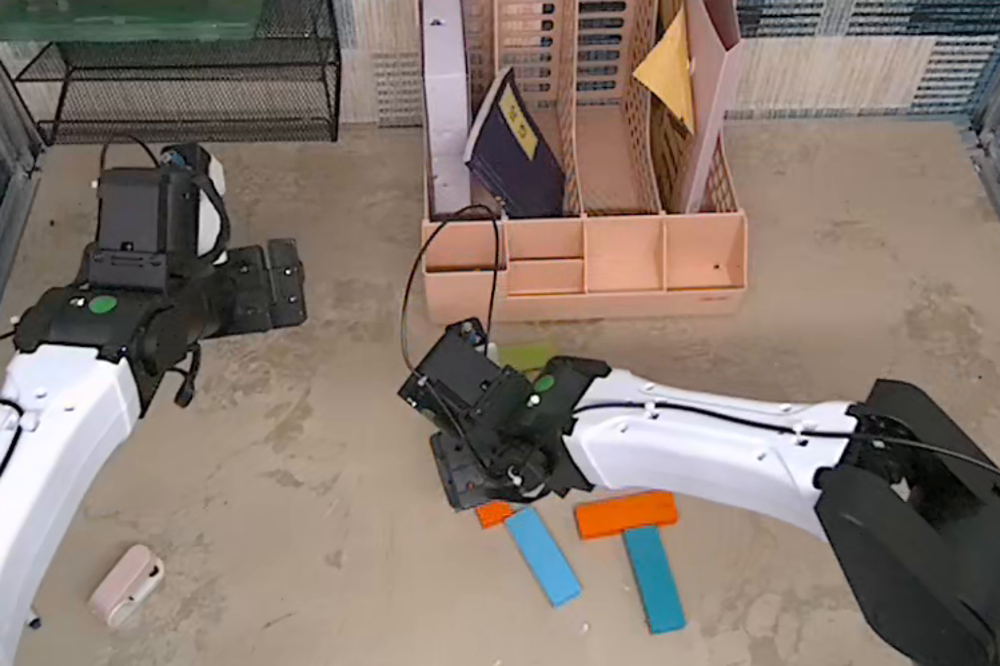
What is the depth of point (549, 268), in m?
1.028
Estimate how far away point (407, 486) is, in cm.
94.3
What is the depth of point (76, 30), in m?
0.959
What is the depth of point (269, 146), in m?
1.228
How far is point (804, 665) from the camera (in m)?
0.844
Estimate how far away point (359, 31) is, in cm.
116.3
